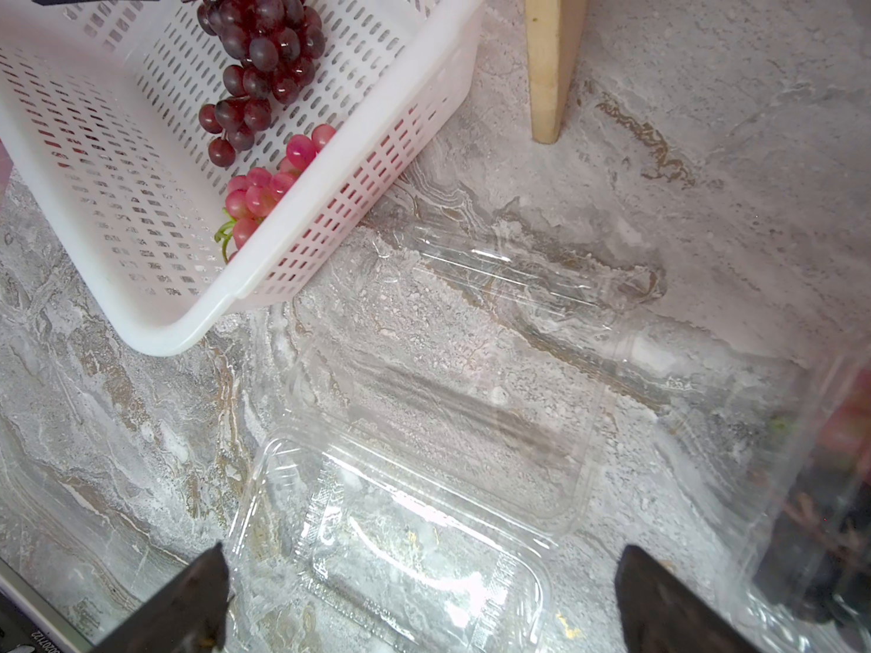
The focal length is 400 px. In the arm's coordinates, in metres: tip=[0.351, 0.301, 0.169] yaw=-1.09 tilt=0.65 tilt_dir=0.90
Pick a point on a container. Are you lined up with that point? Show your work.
Container: at (95, 79)
Spot straight below the gripper: (492, 466)
Offset right in the image ≈ -0.323 m
Offset up in the image ≈ 0.289 m
Image right, in the arm's axes = (cos(yaw), sin(yaw)) = (cos(-1.09), sin(-1.09)) = (0.462, -0.887)
Image up, in the arm's axes = (-sin(yaw), cos(yaw)) = (0.887, 0.462)
Move = offset right · image right + offset up · image up = -0.323 · (0.462, -0.887) + 0.289 · (0.887, 0.462) = (0.107, 0.420) m
New position = tip + move = (0.351, 0.301) + (0.107, 0.420) = (0.458, 0.721) m
Distance to move = √(0.107² + 0.420²) = 0.433 m
Lined up (within 0.02 m)? 0.433 ≥ 0.02, so no
